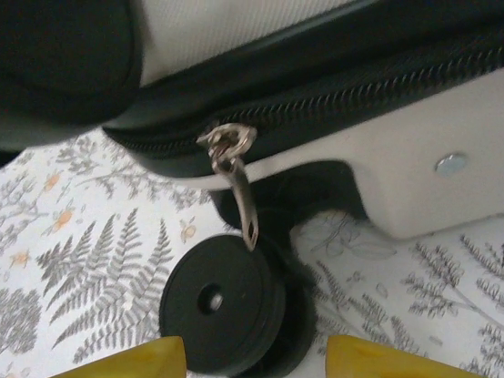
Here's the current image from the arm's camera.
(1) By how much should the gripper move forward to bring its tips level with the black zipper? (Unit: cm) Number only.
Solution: 0.6
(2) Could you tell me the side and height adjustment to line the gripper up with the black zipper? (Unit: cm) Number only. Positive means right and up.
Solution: [4.2, 7.0]
